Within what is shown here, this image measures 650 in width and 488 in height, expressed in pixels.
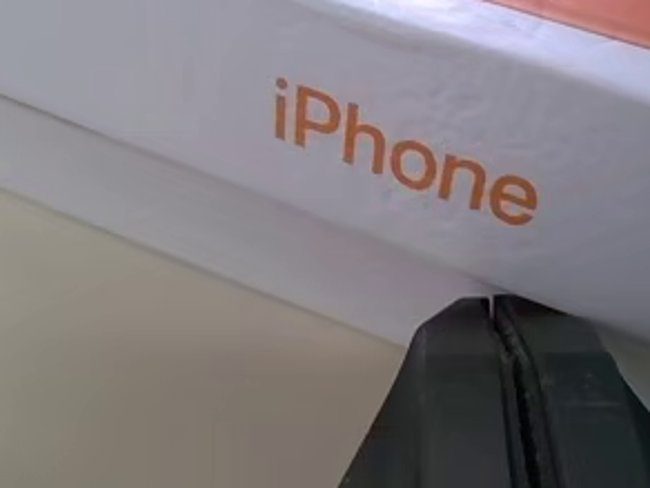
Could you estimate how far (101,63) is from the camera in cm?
9.9

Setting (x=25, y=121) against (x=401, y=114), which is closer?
(x=401, y=114)

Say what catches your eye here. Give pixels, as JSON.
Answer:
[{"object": "white box", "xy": [141, 192]}]

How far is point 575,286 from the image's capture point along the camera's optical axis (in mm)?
83

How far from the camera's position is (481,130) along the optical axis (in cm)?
7.9

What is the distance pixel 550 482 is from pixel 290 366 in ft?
0.20

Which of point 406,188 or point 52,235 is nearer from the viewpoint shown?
point 406,188

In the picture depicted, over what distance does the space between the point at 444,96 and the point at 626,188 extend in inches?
0.72

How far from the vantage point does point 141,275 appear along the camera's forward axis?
0.13m

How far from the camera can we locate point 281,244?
115 mm

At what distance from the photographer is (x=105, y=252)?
0.442 feet

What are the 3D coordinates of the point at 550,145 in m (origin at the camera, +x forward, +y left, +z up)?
(0.076, -0.020, 0.009)

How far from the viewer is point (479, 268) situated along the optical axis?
3.49 inches

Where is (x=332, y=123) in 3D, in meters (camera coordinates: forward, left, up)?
(0.087, -0.001, 0.012)

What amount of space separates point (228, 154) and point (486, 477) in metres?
0.05

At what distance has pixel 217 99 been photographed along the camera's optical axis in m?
0.09

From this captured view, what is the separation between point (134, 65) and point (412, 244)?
36 millimetres
